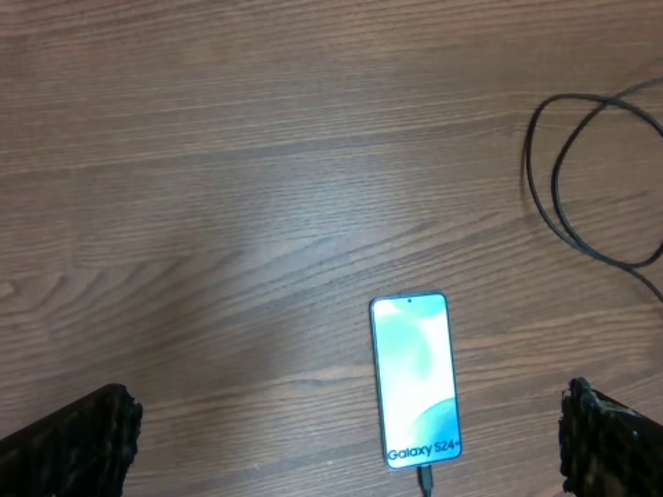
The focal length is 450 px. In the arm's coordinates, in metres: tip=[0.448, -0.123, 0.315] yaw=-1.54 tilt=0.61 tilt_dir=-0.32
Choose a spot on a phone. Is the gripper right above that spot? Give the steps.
Phone: at (409, 316)
Spot straight below the gripper: (268, 323)
Offset right in the image: about 0.129 m
Offset up in the image: about 0.007 m
Image right, in the arm's axes = (cos(yaw), sin(yaw)) = (cos(-1.54), sin(-1.54)) = (0.031, -1.000)
Image up, in the arm's axes = (-sin(yaw), cos(yaw)) = (1.000, 0.031)
Move = offset right * image right + offset up * image up = 0.129 * (0.031, -1.000) + 0.007 * (1.000, 0.031) = (0.011, -0.129) m
Goal = tip + move = (0.448, -0.123) + (0.011, -0.129) = (0.459, -0.252) m
Length of the move = sqrt(0.011^2 + (-0.129)^2) = 0.129 m
Lined up (within 0.02 m)? 0.129 >= 0.02, so no
